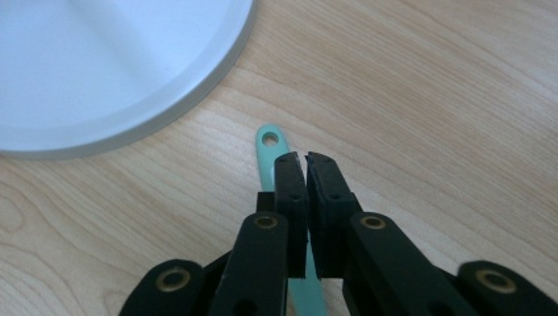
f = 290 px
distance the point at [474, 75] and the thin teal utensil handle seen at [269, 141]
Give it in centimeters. 11.9 cm
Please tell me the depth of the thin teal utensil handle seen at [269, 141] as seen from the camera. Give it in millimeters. 147 mm
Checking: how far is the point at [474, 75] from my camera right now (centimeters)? 15.7 cm
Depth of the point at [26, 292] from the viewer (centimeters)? 12.5 cm
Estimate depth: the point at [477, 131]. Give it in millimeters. 147 mm
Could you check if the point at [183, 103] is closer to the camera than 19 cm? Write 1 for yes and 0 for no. 1
